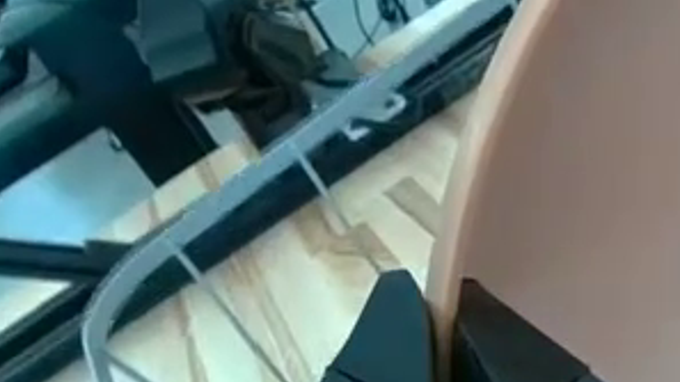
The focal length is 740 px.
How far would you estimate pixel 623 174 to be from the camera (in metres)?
0.12

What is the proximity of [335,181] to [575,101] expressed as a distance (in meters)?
0.45

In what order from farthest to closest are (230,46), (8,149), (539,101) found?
(8,149), (230,46), (539,101)

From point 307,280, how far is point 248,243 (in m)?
0.09

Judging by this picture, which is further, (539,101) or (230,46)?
(230,46)

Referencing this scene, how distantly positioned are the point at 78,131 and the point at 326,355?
51.4 cm

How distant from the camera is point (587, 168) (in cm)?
11.3

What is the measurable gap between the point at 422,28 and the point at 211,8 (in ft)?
0.91

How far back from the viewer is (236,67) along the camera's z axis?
1.634 feet

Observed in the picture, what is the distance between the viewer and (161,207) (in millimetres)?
674

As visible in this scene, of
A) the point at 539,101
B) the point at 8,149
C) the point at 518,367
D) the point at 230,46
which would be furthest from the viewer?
the point at 8,149

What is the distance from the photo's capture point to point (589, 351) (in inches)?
4.73

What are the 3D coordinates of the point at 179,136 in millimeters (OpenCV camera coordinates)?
(-187, -64, 882)

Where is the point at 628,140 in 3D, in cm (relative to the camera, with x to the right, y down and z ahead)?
(4.6, -0.8, 11.6)

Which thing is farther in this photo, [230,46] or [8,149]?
[8,149]

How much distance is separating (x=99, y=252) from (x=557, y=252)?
46.7cm

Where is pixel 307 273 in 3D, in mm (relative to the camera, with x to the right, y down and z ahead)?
(-20, 54, 486)

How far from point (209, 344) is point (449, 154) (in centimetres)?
20.3

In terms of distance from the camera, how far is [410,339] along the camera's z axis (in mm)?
82

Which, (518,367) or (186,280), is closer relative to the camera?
(518,367)

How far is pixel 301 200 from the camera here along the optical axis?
21.80 inches

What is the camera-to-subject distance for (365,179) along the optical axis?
0.54m

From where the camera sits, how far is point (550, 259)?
0.11 meters
